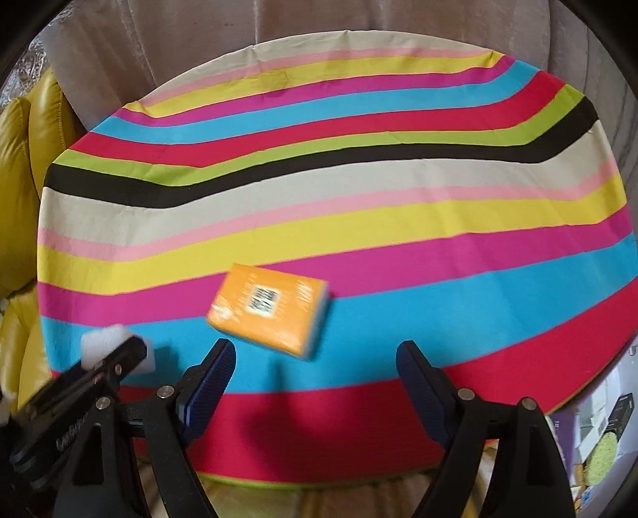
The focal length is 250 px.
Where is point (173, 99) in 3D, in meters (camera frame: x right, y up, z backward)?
(-0.286, 0.359, -0.342)

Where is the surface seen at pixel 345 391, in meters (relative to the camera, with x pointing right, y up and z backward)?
(0.020, -0.074, -0.145)

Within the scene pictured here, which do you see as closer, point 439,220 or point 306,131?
point 439,220

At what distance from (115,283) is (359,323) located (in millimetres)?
282

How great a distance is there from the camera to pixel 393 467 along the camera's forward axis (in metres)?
0.112

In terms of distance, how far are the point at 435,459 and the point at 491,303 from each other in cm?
12.1

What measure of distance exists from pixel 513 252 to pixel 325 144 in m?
0.266

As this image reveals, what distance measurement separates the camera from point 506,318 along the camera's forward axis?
5.73 inches

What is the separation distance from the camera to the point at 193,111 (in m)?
0.356

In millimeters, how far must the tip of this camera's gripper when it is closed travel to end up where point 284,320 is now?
29

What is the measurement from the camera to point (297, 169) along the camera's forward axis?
278mm

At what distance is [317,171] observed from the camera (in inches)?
10.56

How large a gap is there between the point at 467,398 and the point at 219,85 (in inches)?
21.65

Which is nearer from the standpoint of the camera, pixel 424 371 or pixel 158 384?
pixel 424 371

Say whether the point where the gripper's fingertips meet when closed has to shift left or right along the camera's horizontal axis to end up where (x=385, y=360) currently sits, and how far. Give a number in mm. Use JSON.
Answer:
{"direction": "right", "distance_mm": 46}

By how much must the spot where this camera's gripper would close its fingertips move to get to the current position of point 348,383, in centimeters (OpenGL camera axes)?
(2.1, -3.3, -1.8)

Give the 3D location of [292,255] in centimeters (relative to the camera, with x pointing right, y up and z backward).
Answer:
(-1.9, 1.7, -20.9)

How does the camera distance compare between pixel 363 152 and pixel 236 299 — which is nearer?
pixel 236 299

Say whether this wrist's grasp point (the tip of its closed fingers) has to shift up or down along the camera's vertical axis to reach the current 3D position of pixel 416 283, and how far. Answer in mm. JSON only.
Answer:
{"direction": "up", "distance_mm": 31}

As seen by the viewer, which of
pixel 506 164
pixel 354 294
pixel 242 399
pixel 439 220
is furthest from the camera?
pixel 506 164

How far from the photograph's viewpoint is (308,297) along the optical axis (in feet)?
0.506

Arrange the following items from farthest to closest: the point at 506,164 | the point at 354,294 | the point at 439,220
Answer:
the point at 506,164 → the point at 439,220 → the point at 354,294

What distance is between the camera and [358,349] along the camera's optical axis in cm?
15.8

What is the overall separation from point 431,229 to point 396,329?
0.100m

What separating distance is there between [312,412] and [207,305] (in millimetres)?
123

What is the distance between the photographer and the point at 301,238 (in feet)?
0.712

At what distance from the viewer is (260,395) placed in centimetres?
15.2
